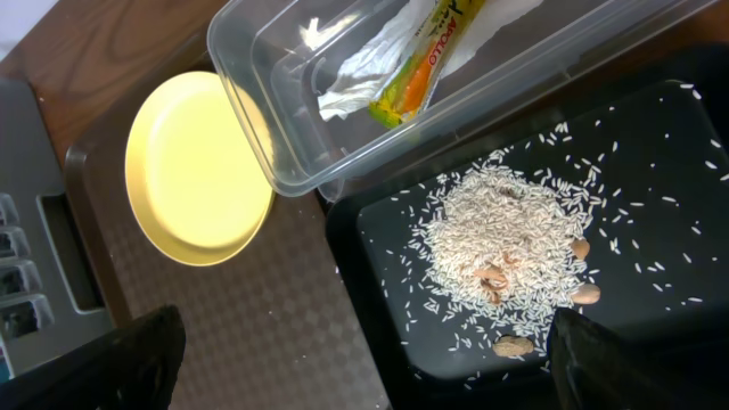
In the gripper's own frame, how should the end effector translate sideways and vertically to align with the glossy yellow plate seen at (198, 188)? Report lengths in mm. 166 mm left, 70 mm down
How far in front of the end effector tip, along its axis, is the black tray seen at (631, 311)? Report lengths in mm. approx. 123 mm
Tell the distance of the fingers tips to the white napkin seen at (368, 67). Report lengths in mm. approx. 235 mm
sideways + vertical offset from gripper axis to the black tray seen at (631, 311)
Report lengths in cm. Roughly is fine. 18 cm right, 10 cm down
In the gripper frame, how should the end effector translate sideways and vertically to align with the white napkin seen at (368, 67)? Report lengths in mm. 4 mm right, 48 mm up
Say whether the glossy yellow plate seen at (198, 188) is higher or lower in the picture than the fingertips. higher
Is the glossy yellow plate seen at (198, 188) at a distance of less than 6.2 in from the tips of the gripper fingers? no
